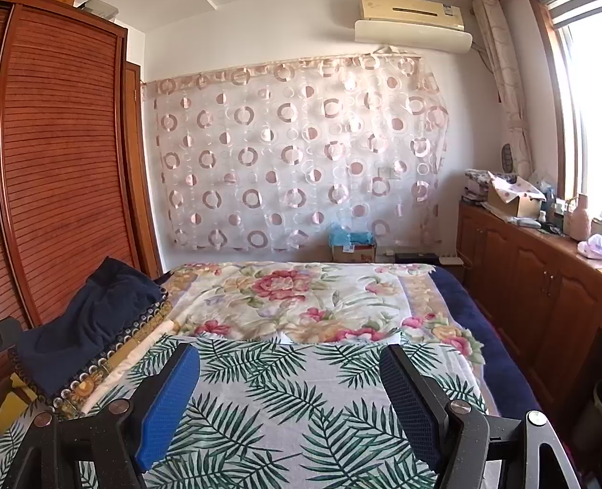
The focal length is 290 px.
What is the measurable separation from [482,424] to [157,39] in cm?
276.2

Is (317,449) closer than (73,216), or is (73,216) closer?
(317,449)

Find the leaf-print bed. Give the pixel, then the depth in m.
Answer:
(292,460), 0.253 m

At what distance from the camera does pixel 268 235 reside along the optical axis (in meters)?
2.196

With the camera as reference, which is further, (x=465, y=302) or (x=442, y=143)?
(x=442, y=143)

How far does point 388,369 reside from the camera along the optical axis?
10.8 centimetres

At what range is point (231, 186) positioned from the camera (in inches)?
83.31

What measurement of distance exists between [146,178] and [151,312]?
6.533 ft

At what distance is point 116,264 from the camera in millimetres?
429

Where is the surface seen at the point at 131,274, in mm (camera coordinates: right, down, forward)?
(-269, 42, 414)

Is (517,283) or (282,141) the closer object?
(517,283)

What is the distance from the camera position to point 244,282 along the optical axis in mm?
1366

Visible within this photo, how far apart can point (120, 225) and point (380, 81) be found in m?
1.849

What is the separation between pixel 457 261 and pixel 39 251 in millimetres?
2366

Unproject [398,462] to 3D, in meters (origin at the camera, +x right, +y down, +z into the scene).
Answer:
(0.107, 0.227, 0.237)

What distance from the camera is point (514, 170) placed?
1583 millimetres

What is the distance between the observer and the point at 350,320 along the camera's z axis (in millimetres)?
1006

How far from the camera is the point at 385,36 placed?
1609 mm
